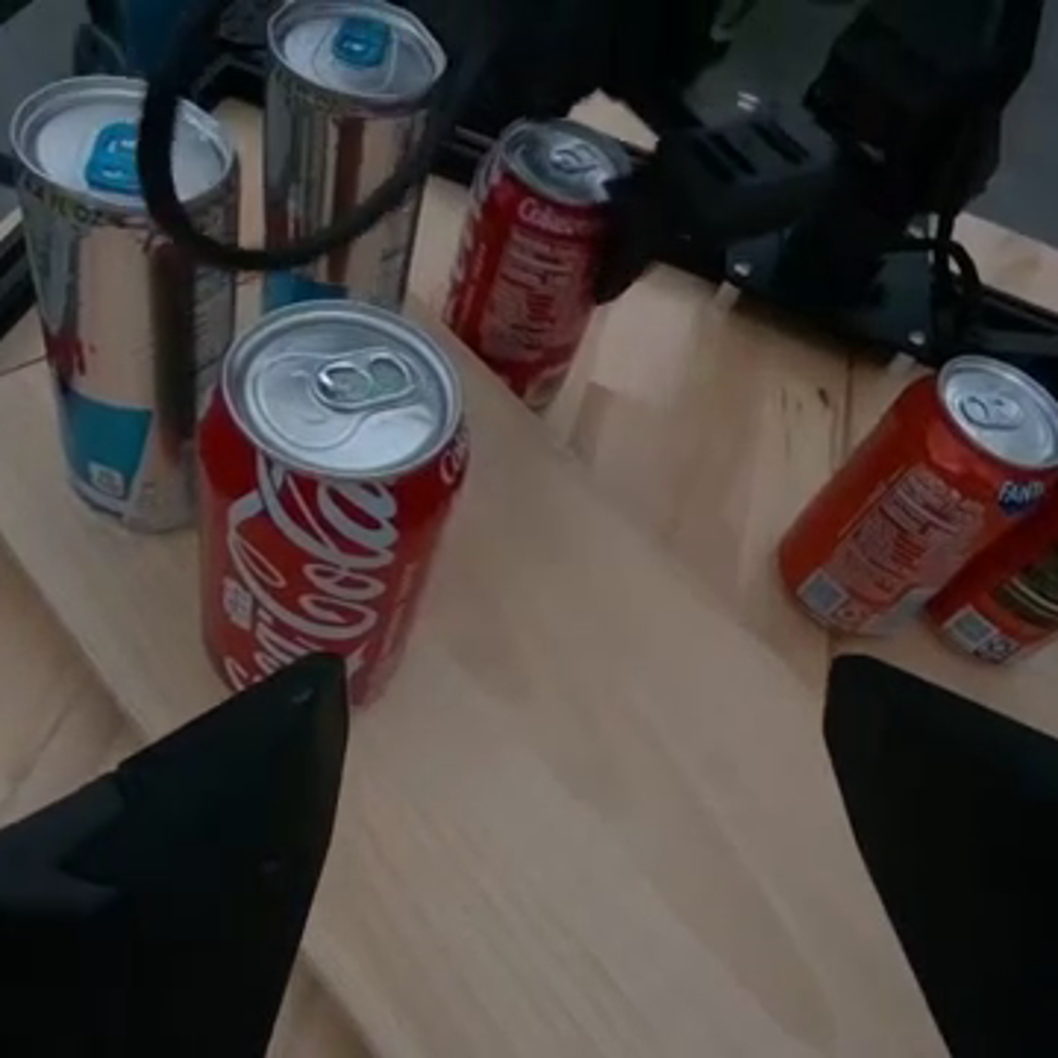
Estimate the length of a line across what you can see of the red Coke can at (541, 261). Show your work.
Physical size ≈ 5.8 cm
Edge pixels: (461, 240), (595, 275)
Size in pixels = √((595 - 461)² + (275 - 240)²) = 138 px
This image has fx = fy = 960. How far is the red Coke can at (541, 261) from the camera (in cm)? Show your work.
Distance from the camera = focal length × physical size / size in pixels = 960 × 5.8 / 138 = 40.3 cm
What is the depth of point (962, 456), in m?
0.34
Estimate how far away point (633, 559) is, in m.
0.37
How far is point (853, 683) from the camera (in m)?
0.10
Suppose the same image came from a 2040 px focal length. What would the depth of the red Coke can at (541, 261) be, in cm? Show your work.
Distance from the camera = focal length × physical size / size in pixels = 2040 × 5.8 / 138 = 85.7 cm
